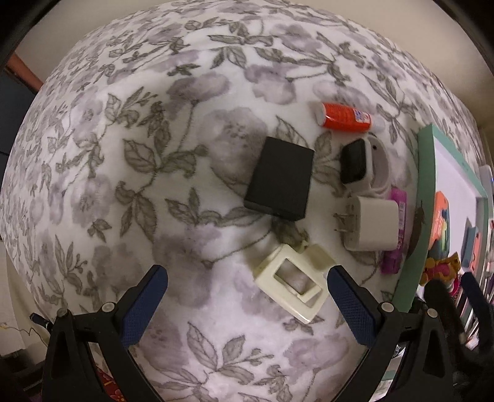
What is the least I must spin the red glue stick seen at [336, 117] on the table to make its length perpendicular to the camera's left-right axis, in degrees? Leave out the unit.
85

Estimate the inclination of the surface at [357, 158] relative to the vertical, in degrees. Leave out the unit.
16

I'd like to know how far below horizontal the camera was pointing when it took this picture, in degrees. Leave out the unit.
81

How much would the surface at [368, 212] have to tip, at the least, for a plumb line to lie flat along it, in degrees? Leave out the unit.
89

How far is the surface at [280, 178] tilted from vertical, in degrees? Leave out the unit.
86

